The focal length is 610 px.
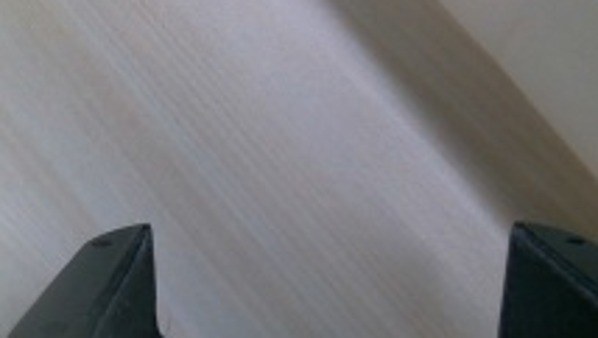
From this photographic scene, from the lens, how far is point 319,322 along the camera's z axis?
0.164 m

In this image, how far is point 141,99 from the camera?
6.90 inches

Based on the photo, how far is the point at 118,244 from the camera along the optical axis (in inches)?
3.63

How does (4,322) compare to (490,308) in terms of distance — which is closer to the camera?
(490,308)

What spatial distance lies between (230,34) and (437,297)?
0.091 meters

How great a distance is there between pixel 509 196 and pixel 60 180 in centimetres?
12.7

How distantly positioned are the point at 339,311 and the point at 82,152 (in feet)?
0.287

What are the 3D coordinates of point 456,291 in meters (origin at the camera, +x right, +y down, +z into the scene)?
(0.041, 0.033, 0.159)

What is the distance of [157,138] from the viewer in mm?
174

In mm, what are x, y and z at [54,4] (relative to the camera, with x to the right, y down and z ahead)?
(-72, -48, 181)

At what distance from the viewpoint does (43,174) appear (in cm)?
17.9

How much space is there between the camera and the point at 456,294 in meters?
0.159

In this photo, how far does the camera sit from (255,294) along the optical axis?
0.167 meters

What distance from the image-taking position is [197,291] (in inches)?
6.66

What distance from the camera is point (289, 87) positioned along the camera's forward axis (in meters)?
0.169

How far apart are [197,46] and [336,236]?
66 mm

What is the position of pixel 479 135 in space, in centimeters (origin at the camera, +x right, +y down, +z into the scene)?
(4.7, -0.8, 16.1)

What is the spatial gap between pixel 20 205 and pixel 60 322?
0.400ft

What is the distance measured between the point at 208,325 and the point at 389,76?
3.33 inches
